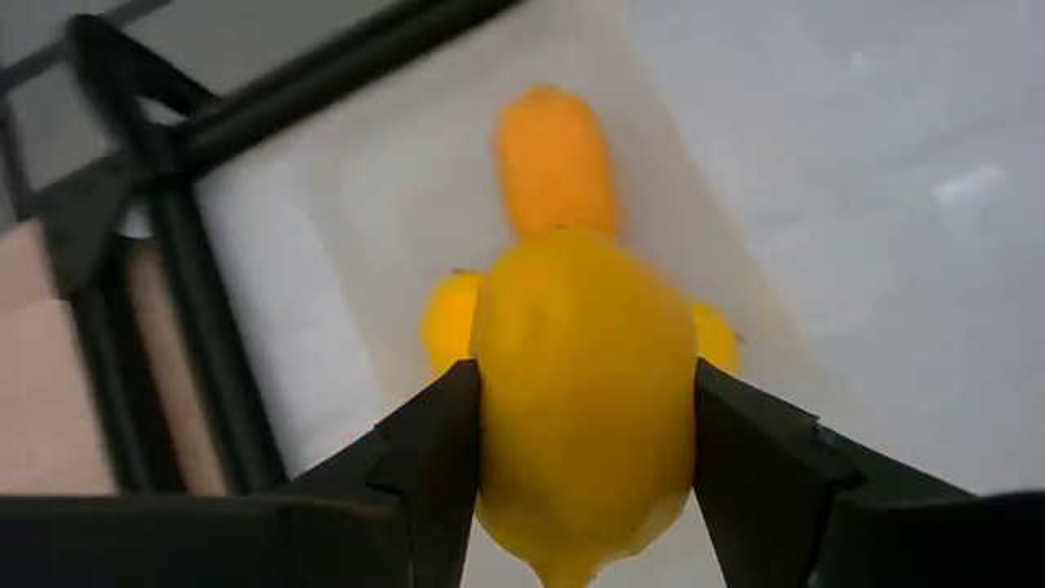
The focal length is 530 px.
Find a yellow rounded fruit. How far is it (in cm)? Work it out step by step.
Position in the image: (582, 332)
Edge pixels: (483, 411), (692, 403)
Span in the image = sqrt((692 - 483)^2 + (411 - 403)^2) = 209 px
Physical span: about 3.7 cm
Depth = focal length * physical span / span in the image = 530 * 3.7 / 209 = 9.4 cm
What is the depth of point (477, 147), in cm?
25.4
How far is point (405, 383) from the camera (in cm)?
24.7
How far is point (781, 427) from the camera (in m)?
0.07
